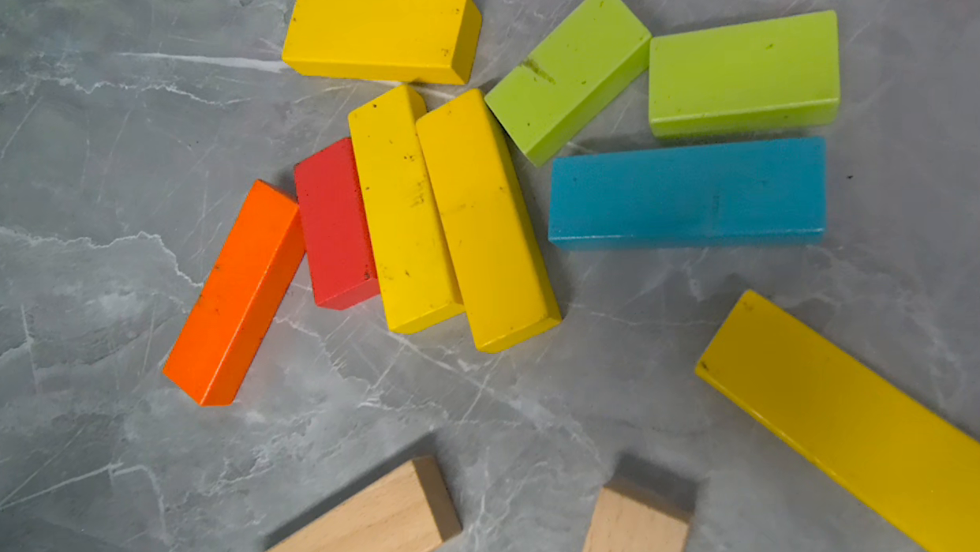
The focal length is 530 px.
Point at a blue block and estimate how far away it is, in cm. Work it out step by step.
Pixel: (740, 193)
Edges: (550, 201), (824, 189)
Size in the image = √((824 - 550)² + (201 - 189)²) = 274 px
Physical size ≈ 8.8 cm
Distance from the camera = focal length × physical size / size in the image = 530 × 8.8 / 274 = 17.0 cm
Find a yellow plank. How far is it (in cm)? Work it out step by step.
Pixel: (961, 501)
Edges: (841, 484), (903, 393)
Size in the image = √((903 - 841)² + (484 - 393)²) = 110 px
Physical size ≈ 2.9 cm
Distance from the camera = focal length × physical size / size in the image = 530 × 2.9 / 110 = 14.0 cm
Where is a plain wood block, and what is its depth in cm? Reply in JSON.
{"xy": [635, 541], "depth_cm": 16.3}
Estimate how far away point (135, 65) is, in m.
0.296
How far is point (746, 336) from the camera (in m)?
0.163
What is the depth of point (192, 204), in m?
0.264
